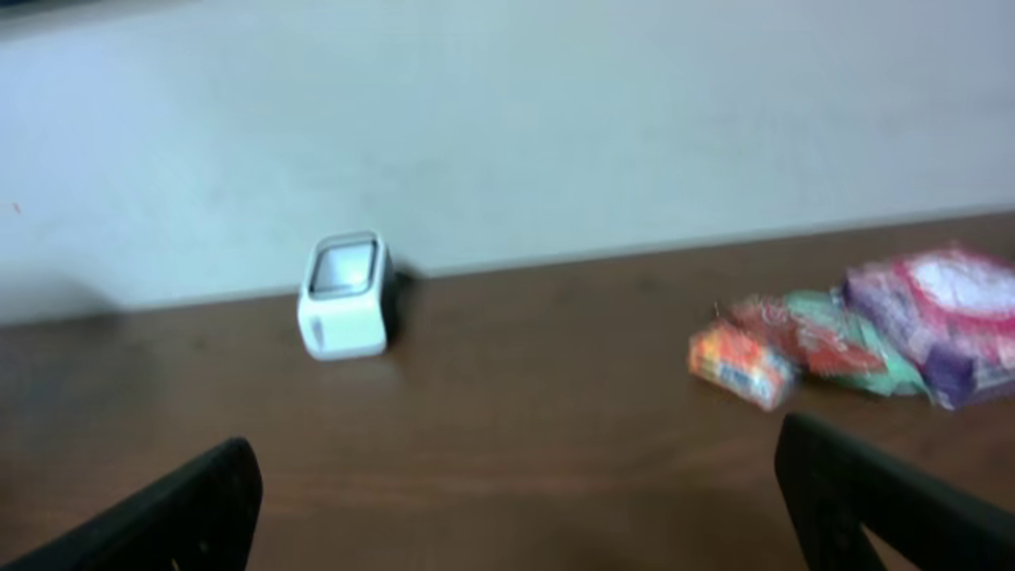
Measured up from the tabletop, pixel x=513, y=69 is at 23.7cm.
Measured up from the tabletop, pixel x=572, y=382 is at 0.0cm.
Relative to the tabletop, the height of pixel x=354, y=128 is 20.0cm.
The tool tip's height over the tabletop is 23.4cm.
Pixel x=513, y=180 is 11.3cm above the tabletop.
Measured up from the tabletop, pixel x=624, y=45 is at 24.3cm.
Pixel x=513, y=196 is 9.4cm above the tabletop.
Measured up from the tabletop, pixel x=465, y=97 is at 21.6cm.
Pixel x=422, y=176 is 13.3cm above the tabletop.
